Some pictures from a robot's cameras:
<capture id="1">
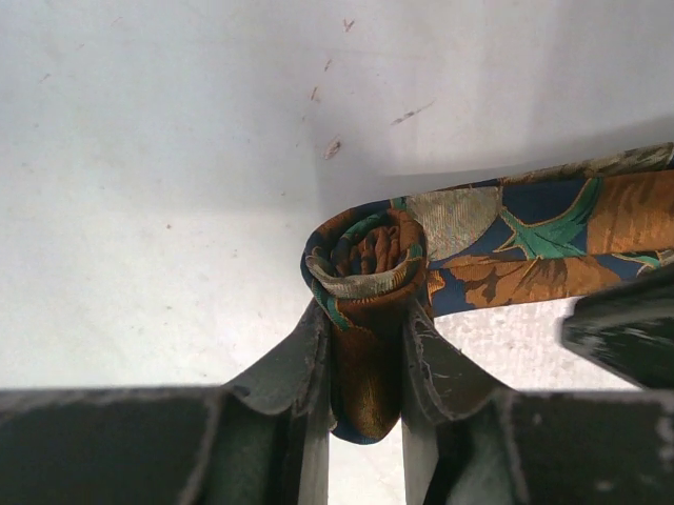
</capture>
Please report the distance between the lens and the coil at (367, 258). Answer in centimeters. 13.9
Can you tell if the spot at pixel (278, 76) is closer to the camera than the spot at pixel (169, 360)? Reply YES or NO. YES
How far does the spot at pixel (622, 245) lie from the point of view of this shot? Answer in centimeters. 16.5
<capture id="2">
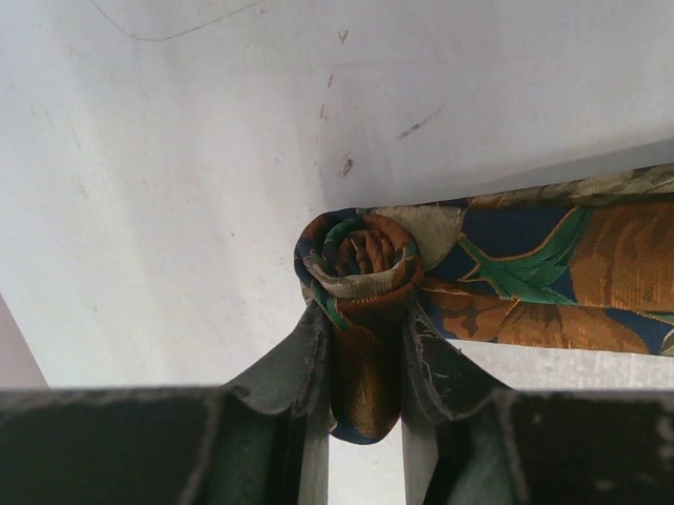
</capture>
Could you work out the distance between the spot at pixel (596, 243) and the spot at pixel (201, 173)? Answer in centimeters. 16.8
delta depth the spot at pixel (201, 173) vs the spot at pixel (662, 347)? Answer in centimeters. 8.7
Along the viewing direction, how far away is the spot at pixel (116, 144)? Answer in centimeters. 23.9
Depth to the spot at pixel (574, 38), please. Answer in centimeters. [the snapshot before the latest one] 15.6
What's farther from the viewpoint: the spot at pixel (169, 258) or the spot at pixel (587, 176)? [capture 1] spot at pixel (169, 258)
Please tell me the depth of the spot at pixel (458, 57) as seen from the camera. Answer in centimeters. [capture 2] 13.6
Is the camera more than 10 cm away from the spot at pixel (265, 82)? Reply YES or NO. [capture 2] YES
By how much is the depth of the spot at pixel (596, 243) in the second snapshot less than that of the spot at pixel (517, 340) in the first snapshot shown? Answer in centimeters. 7.7
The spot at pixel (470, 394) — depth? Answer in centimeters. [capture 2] 7.2
